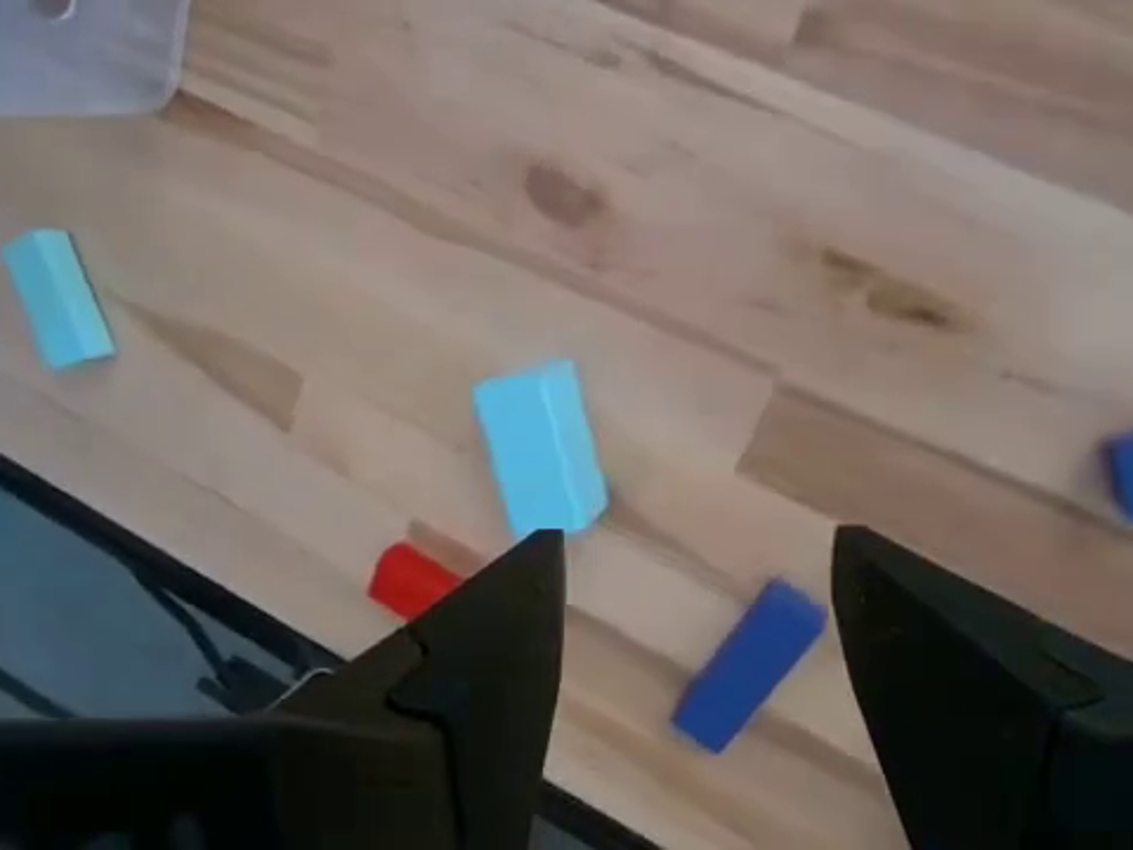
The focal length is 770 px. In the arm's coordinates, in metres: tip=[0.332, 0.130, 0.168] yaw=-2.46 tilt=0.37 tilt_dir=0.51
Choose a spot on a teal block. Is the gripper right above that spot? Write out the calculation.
Teal block: at (71, 338)
Where the gripper would land: (849, 344)
Offset right in the picture ≈ -0.358 m
Offset up in the picture ≈ -0.017 m
Picture right, in the arm's axes = (cos(yaw), sin(yaw)) = (cos(-2.46), sin(-2.46)) = (-0.777, -0.630)
Picture up, in the arm's axes = (-sin(yaw), cos(yaw)) = (0.630, -0.777)
Move = offset right × picture right + offset up × picture up = -0.358 × (-0.777, -0.630) + (-0.017) × (0.630, -0.777) = (0.267, 0.239) m
Target = tip + move = (0.332, 0.130) + (0.267, 0.239) = (0.599, 0.369) m
Length of the move = √(0.267² + 0.239²) = 0.358 m
Lined up (within 0.02 m)? 0.358 ≥ 0.02, so no
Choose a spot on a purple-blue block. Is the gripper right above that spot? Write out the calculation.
Purple-blue block: at (780, 626)
Where the gripper would land: (849, 344)
Offset right in the picture ≈ -0.017 m
Offset up in the picture ≈ -0.111 m
Picture right, in the arm's axes = (cos(yaw), sin(yaw)) = (cos(-2.46), sin(-2.46)) = (-0.777, -0.630)
Picture up, in the arm's axes = (-sin(yaw), cos(yaw)) = (0.630, -0.777)
Move = offset right × picture right + offset up × picture up = -0.017 × (-0.777, -0.630) + (-0.111) × (0.630, -0.777) = (-0.057, 0.097) m
Target = tip + move = (0.332, 0.130) + (-0.057, 0.097) = (0.275, 0.227) m
Length of the move = √((-0.057)² + 0.097²) = 0.113 m
Lined up (within 0.02 m)? 0.113 ≥ 0.02, so no
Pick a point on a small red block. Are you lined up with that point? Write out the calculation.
Small red block: at (414, 579)
Where the gripper would land: (849, 344)
Offset right in the picture ≈ -0.175 m
Offset up in the picture ≈ -0.114 m
Picture right, in the arm's axes = (cos(yaw), sin(yaw)) = (cos(-2.46), sin(-2.46)) = (-0.777, -0.630)
Picture up, in the arm's axes = (-sin(yaw), cos(yaw)) = (0.630, -0.777)
Move = offset right × picture right + offset up × picture up = -0.175 × (-0.777, -0.630) + (-0.114) × (0.630, -0.777) = (0.064, 0.199) m
Target = tip + move = (0.332, 0.130) + (0.064, 0.199) = (0.396, 0.329) m
Length of the move = √(0.064² + 0.199²) = 0.209 m
Lined up (within 0.02 m)? 0.209 ≥ 0.02, so no
